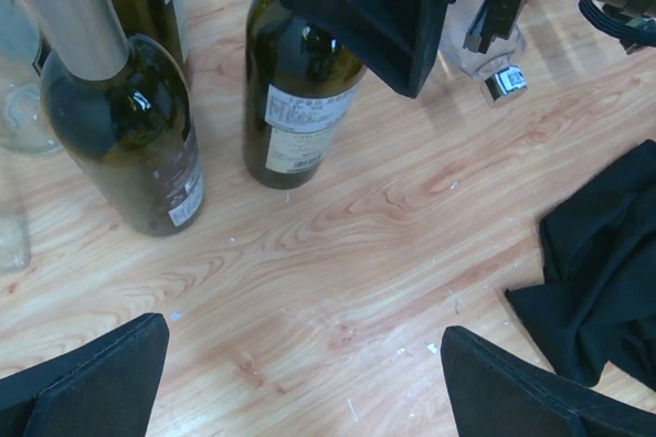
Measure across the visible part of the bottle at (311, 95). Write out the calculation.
Real size ~ 6.7 cm
Endpoints: (246, 94), (354, 96)
Size in the image = sqrt((354 - 246)**2 + (96 - 94)**2) = 108 px
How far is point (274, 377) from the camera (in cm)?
41.4
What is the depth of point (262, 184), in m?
0.440
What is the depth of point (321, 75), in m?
0.254
